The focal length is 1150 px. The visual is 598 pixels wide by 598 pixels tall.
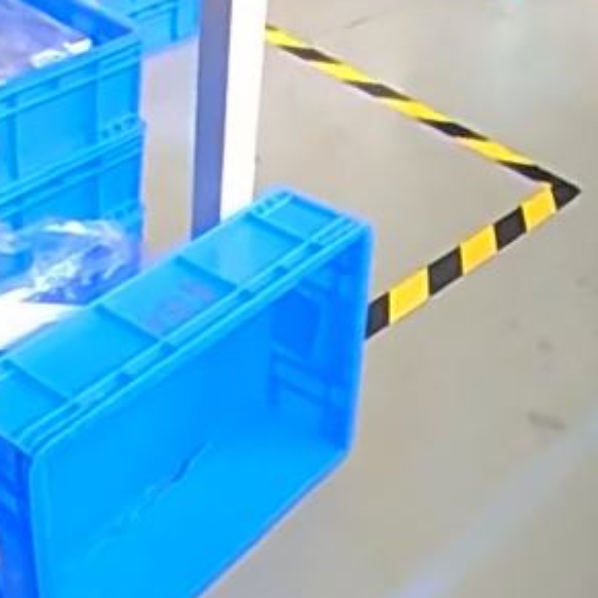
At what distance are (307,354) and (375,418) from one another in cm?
14.1

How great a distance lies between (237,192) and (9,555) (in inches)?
14.97

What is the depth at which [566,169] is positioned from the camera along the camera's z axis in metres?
1.684

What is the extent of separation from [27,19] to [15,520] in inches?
18.06

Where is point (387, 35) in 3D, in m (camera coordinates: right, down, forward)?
(0.157, -0.470, 2.018)

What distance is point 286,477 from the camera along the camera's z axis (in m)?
1.234

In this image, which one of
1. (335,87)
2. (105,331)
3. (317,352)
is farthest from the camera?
(335,87)

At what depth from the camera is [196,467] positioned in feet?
3.916

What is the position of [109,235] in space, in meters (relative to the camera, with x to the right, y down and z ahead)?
(-0.179, -0.061, 1.104)

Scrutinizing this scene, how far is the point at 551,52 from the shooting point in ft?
7.334

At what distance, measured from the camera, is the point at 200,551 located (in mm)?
1163

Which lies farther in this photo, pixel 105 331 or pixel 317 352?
pixel 317 352

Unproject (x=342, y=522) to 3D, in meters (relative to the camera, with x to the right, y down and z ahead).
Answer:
(0.044, 0.221, 1.177)

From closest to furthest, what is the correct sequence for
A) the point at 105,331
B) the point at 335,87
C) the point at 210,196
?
the point at 105,331, the point at 210,196, the point at 335,87

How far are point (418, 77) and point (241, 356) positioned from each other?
1.056m

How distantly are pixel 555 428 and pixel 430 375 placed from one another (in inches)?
6.26

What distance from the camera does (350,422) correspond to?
1.204 metres

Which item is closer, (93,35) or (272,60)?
(93,35)

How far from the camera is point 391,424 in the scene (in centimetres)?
128.3

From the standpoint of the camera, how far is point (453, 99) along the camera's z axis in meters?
2.161

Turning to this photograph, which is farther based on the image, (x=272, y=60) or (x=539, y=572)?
(x=272, y=60)

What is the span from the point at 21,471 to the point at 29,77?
1.129ft

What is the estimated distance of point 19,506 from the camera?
86.8 cm
